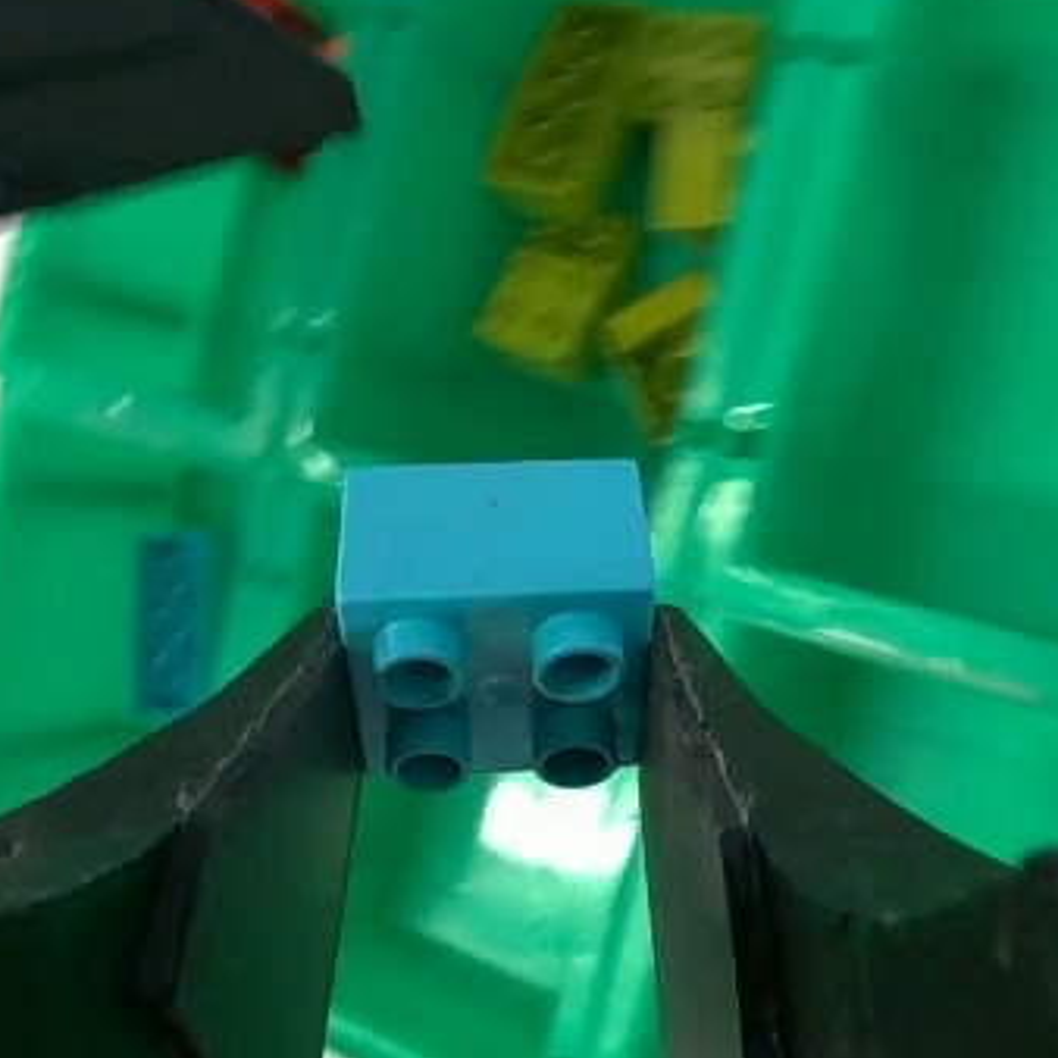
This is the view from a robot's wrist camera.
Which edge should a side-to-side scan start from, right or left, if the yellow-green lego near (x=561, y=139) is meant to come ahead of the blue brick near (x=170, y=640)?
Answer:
Right
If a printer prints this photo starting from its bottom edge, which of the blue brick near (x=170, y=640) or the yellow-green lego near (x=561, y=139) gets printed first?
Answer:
The blue brick
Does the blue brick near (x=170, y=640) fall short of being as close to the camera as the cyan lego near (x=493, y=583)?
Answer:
Yes
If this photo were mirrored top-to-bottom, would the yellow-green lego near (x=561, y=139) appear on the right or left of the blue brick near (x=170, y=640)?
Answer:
Right
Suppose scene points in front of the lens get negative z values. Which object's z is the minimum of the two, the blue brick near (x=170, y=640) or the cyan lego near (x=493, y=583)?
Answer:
The blue brick
